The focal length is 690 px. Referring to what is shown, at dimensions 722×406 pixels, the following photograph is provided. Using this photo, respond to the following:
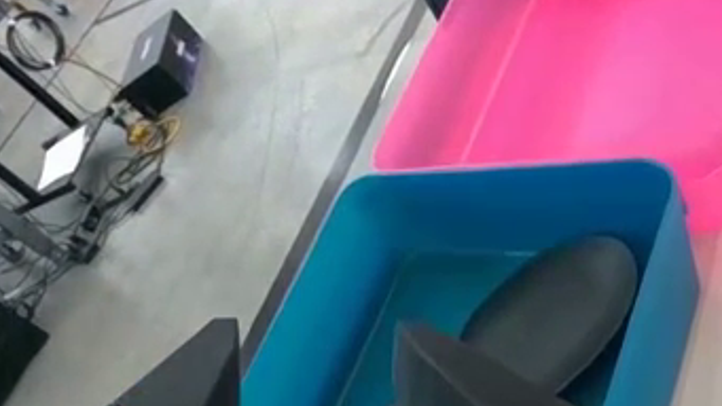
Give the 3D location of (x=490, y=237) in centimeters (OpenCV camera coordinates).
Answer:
(7.0, 2.0, 39.9)

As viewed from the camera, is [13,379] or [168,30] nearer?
[13,379]

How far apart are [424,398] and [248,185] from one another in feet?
7.561

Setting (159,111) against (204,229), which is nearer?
(204,229)

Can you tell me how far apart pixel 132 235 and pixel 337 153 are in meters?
0.977

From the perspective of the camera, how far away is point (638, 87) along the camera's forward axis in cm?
43.4

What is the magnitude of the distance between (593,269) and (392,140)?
0.150m

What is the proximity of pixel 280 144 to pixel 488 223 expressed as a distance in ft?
6.775

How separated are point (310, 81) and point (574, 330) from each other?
2.324 m

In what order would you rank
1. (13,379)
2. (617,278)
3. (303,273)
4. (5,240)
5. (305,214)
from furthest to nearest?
(5,240) > (13,379) > (305,214) > (303,273) > (617,278)

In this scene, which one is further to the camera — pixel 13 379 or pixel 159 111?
pixel 159 111

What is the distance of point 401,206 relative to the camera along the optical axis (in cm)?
41.4

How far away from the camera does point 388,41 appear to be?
2.436m

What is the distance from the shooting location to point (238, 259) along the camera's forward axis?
6.987 ft

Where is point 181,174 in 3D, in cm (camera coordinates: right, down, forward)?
(-72.8, -11.6, 270.1)

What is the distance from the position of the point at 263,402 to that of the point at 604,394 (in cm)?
16.9

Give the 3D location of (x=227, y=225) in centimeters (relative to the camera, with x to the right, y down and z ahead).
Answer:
(-45.5, 7.5, 228.4)

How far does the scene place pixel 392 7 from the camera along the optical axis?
256.2 cm

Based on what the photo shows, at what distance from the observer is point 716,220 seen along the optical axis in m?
0.341

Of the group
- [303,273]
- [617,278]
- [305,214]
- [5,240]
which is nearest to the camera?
[617,278]

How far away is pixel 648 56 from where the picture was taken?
446 millimetres

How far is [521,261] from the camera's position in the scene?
393mm

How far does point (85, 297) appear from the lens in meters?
2.538
